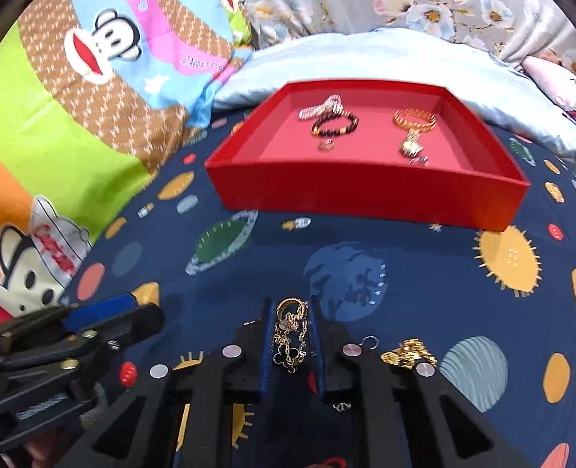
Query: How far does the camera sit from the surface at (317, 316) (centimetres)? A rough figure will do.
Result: 10
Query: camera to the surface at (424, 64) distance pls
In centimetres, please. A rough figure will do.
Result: 40
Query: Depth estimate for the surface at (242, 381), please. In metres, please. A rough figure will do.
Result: 0.07
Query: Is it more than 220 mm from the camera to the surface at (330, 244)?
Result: nope
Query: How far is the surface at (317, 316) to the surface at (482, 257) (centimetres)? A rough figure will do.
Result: 13
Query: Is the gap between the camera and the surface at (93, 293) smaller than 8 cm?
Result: nope
